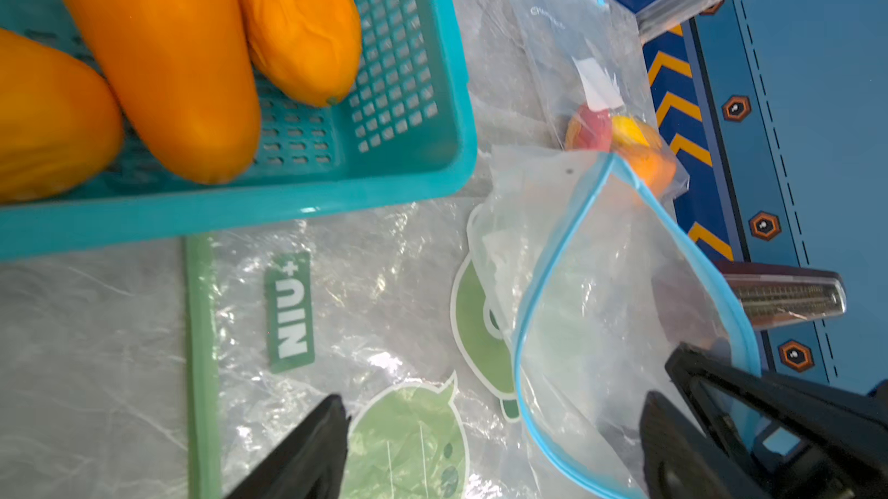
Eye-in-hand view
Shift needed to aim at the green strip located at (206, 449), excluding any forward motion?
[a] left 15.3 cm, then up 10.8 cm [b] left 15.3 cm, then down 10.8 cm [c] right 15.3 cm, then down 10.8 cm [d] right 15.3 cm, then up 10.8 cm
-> b
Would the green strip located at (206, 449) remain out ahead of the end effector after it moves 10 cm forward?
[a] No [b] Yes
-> a
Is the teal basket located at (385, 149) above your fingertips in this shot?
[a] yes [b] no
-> a
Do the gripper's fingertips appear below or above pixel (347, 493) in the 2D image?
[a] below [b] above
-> b
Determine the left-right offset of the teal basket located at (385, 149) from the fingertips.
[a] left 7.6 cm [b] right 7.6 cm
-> a
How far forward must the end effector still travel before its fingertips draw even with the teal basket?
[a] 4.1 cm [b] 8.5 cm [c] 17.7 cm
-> c
